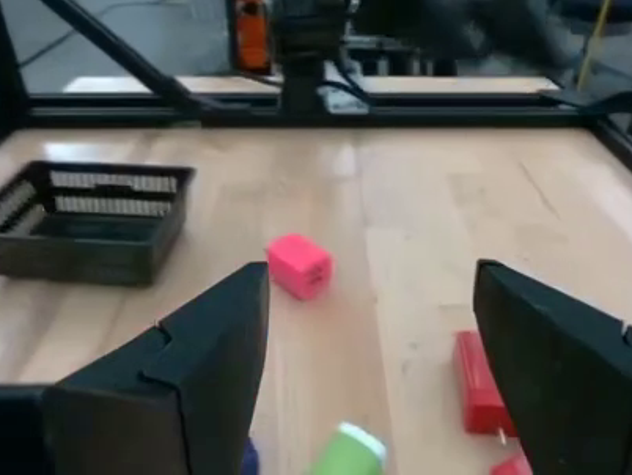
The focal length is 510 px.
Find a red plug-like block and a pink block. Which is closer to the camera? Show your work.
Red plug-like block: at (485, 412), depth ~ 28.4 cm
Pink block: at (299, 261), depth ~ 37.7 cm
Depths: 28.4 < 37.7
Answer: red plug-like block
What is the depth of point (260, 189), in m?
0.52
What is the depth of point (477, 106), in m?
0.67
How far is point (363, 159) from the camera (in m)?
0.57
